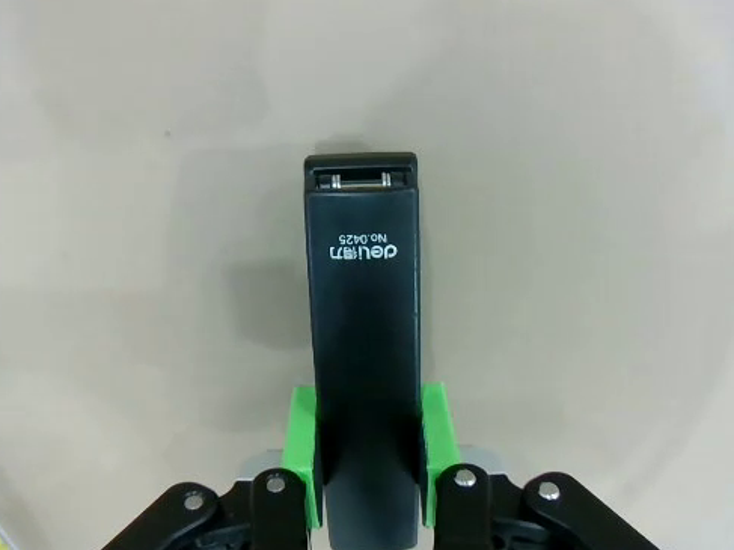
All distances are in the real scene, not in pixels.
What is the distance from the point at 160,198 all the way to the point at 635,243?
0.170m

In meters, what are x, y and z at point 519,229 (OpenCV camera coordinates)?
(0.053, -0.015, 0.184)

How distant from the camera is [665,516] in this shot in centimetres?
27.3

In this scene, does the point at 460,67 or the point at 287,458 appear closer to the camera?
the point at 287,458

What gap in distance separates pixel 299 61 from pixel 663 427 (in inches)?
9.17

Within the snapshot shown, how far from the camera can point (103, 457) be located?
21.9 cm

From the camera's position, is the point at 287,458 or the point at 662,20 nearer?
the point at 287,458

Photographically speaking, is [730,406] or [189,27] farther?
[730,406]

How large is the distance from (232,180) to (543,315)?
123 mm

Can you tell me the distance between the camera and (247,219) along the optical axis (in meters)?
0.175

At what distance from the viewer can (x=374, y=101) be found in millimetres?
161

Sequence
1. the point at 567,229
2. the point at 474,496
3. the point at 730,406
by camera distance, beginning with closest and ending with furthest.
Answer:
the point at 474,496, the point at 567,229, the point at 730,406

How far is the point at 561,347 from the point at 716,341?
8.4 cm

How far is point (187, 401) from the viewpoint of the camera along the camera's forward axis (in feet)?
0.678

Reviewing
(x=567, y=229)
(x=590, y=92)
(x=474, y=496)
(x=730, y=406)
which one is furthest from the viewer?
(x=730, y=406)

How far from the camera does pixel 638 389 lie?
22.3cm

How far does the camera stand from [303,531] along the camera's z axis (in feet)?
0.303

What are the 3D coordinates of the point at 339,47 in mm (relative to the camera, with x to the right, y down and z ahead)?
(-8, -67, 152)

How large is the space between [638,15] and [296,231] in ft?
0.447

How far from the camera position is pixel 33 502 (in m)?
0.232

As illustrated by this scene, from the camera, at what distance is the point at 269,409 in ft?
0.692

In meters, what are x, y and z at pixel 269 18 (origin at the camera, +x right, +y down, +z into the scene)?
(-0.029, -0.075, 0.147)

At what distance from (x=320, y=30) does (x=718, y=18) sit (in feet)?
0.462
